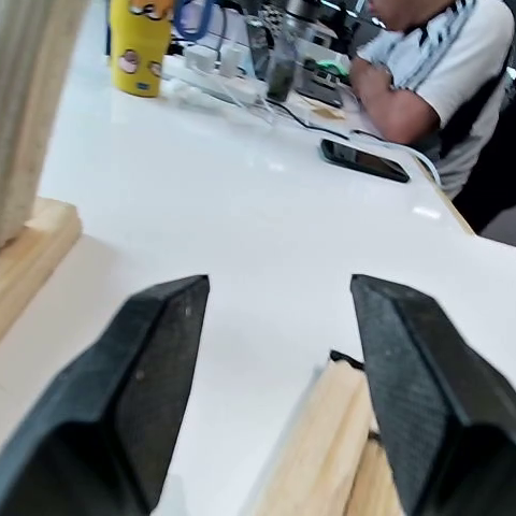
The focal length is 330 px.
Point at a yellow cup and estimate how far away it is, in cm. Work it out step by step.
Position in the image: (140, 22)
Edge pixels: (111, 48), (167, 48)
Apparent size = 167 - 111 = 56 px
Actual size ≈ 7.9 cm
Distance from the camera = focal length * actual size / apparent size = 330 * 7.9 / 56 = 46.6 cm
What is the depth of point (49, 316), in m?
0.20
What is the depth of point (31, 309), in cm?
19.5
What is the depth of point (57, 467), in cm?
5.0
